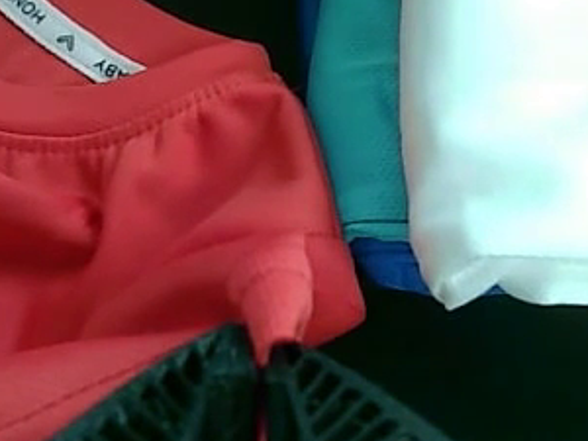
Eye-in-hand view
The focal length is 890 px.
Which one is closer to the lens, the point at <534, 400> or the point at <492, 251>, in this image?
The point at <492, 251>.

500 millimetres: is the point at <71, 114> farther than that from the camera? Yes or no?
No.

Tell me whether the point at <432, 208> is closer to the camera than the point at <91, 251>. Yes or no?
Yes.

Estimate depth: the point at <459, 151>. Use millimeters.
170 millimetres.

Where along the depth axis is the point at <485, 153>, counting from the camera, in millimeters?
169 millimetres.

